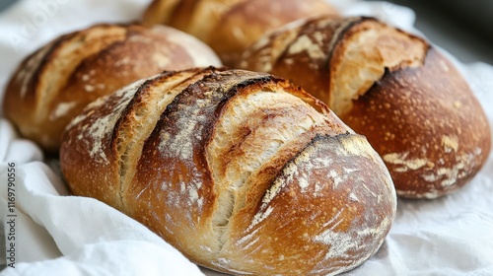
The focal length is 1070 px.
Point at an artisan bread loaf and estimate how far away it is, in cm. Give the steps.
Location: (386, 96)
Endpoints: (283, 29), (482, 163)
Apparent span = sqrt((482 - 283)^2 + (163 - 29)^2) = 240 px
Actual span ≈ 18.0 cm
Depth = focal length * actual span / apparent span = 1070 * 18.0 / 240 = 80.2 cm
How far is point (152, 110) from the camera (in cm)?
73.9
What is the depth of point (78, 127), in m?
0.775
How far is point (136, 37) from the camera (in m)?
0.872
